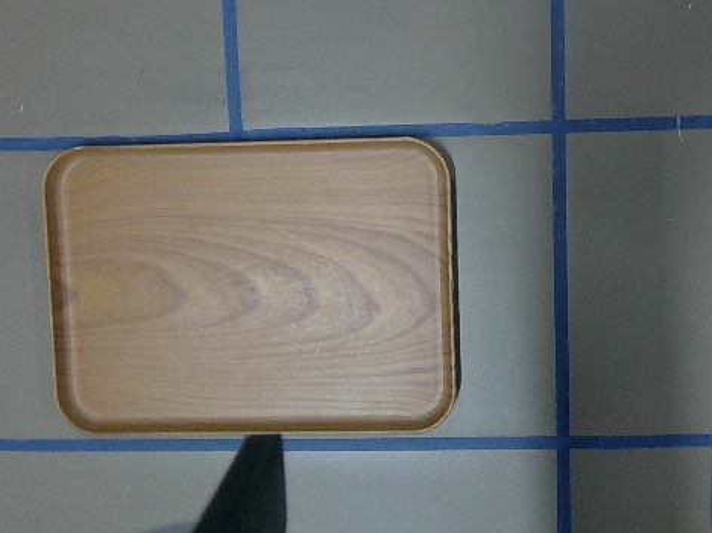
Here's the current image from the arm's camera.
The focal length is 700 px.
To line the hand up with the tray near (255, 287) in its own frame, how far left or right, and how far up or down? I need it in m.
Left 0.15 meters and down 0.05 meters

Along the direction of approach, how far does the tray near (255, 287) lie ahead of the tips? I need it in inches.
15 inches

